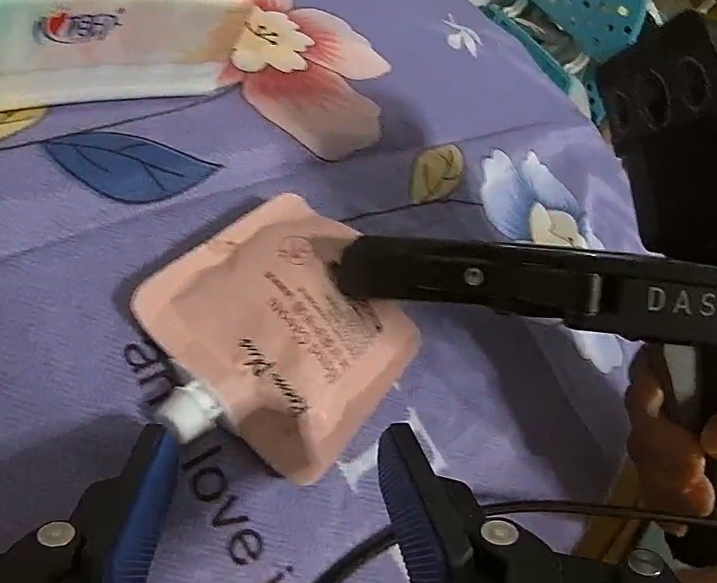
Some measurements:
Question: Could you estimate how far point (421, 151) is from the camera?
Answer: 24.7 cm

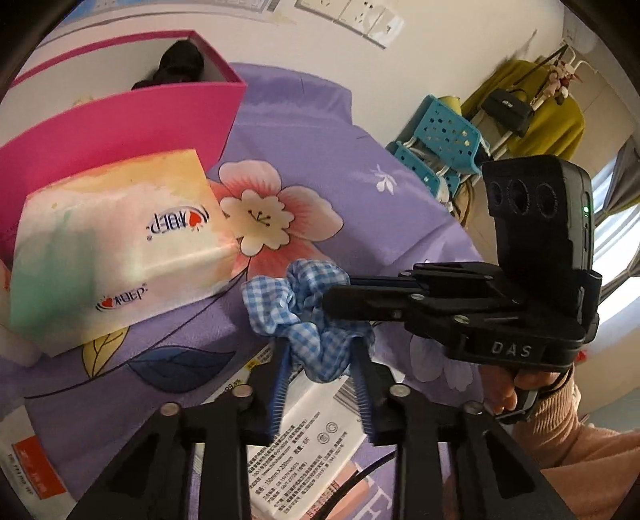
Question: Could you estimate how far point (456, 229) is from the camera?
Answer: 36.0 cm

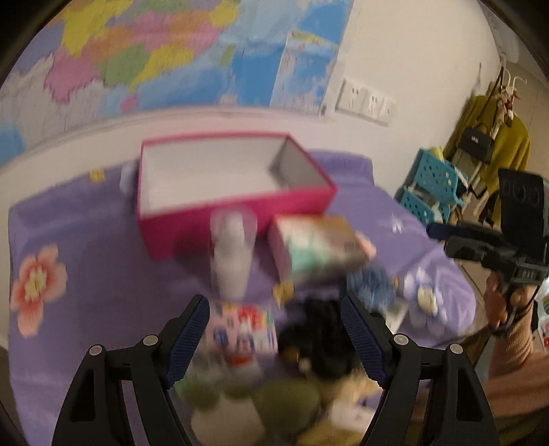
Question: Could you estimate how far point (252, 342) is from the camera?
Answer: 19.0 cm

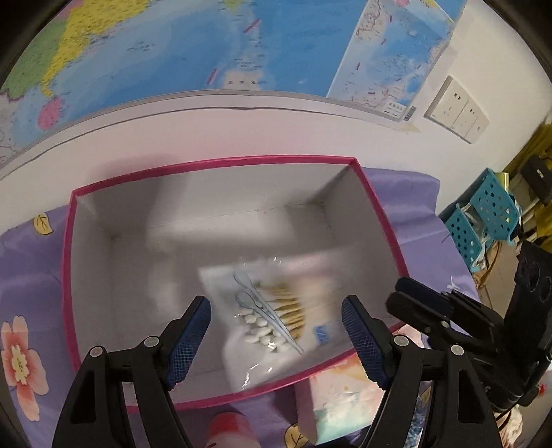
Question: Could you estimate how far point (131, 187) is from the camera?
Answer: 14.6 cm

